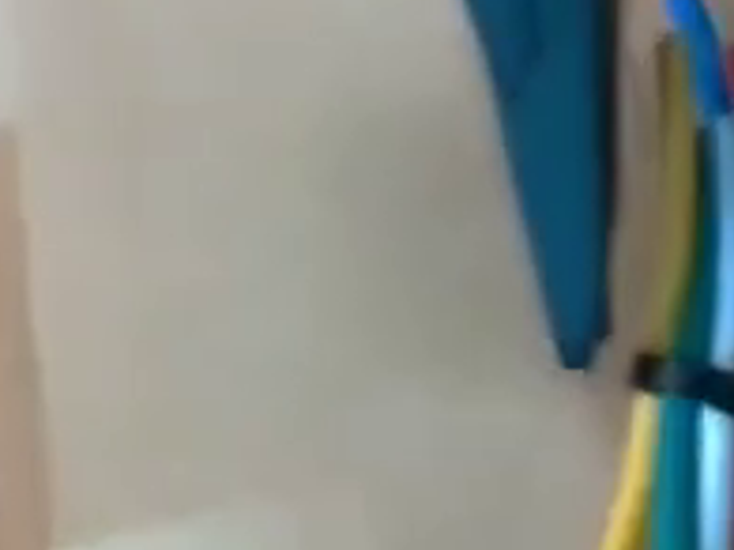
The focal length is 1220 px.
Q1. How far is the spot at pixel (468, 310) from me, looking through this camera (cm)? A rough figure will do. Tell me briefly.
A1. That's 17 cm.

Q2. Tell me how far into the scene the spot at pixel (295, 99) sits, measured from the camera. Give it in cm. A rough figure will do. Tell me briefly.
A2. That's 19 cm.

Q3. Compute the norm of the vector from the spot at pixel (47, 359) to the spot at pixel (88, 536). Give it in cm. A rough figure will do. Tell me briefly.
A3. Straight line: 3 cm.

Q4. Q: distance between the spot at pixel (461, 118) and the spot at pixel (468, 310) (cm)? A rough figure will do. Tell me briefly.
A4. About 3 cm.

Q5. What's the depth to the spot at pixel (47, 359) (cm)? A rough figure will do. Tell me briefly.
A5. About 19 cm.

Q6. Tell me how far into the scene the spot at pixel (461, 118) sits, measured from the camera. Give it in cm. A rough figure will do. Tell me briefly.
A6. 18 cm or so.

